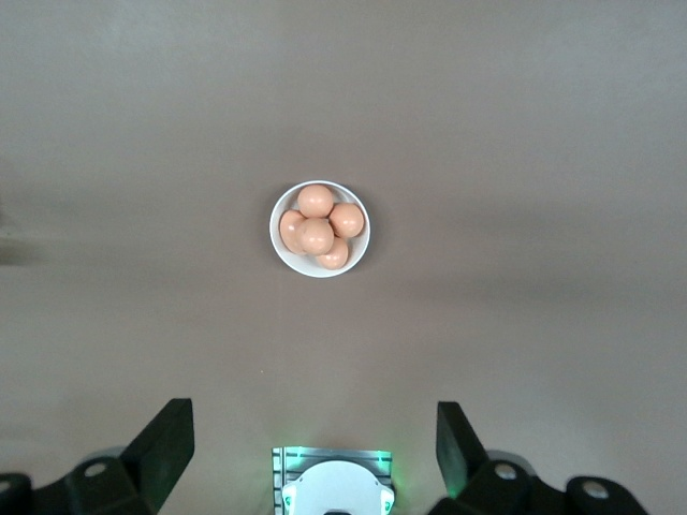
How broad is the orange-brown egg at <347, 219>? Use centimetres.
4.0 centimetres

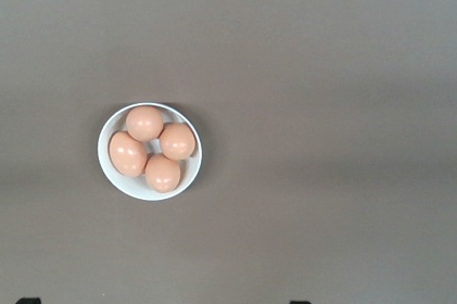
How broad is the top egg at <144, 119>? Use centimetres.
3.9 centimetres

